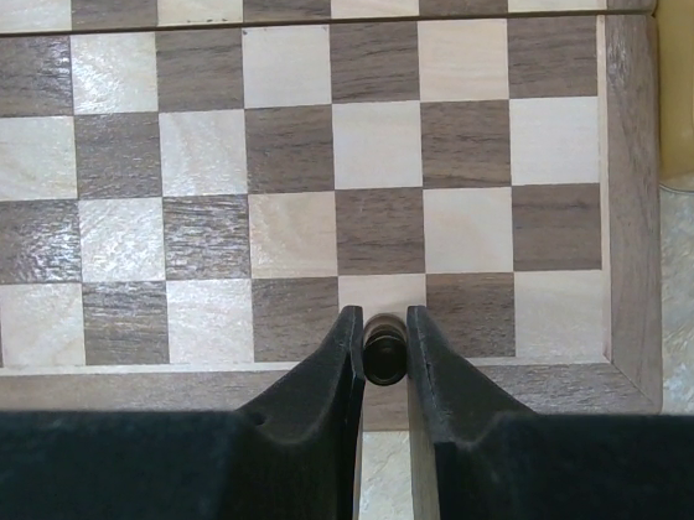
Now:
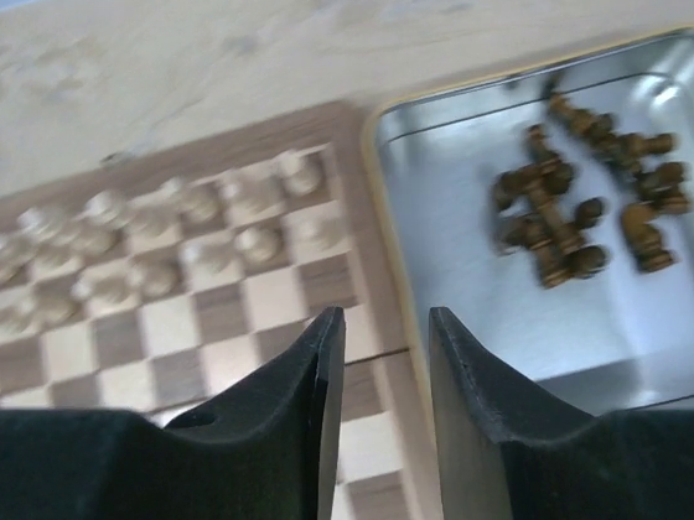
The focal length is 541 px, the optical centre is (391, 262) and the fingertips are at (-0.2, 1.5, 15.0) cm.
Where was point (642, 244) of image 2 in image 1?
out of view
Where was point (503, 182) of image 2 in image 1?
out of view
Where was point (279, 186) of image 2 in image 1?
out of view
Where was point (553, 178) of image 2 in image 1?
out of view
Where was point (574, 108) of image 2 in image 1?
out of view
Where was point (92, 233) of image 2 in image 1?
out of view
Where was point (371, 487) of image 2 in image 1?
[551, 198]
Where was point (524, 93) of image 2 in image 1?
out of view
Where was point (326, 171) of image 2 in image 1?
out of view
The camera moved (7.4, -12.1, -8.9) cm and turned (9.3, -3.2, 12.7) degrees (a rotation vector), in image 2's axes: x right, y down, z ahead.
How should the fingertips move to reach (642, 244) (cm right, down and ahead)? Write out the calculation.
In image 1: out of view, so can't triangulate
Depth by eye ~ 28.4 cm
Right of the camera = (x - centre x) * depth / focal length = (642 - 391) * 28.4 / 541 = 13.2 cm
Down from the camera = (y - centre y) * depth / focal length = (244 - 262) * 28.4 / 541 = -0.9 cm
Offset = (right, down, depth) - fingertips = (13.2, -0.9, 28.4) - (-0.2, 1.5, 15.0) = (13.4, -2.4, 13.4) cm
Is that point where the fingertips would close? no
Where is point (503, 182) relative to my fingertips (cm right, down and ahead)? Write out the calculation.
In image 1: out of view, so can't triangulate
Depth by eye ~ 28.1 cm
Right of the camera = (x - centre x) * depth / focal length = (503 - 391) * 28.1 / 541 = 5.8 cm
Down from the camera = (y - centre y) * depth / focal length = (182 - 262) * 28.1 / 541 = -4.2 cm
Offset = (right, down, depth) - fingertips = (5.8, -4.2, 28.1) - (-0.2, 1.5, 15.0) = (6.0, -5.7, 13.1) cm
Is that point where the fingertips would close? no
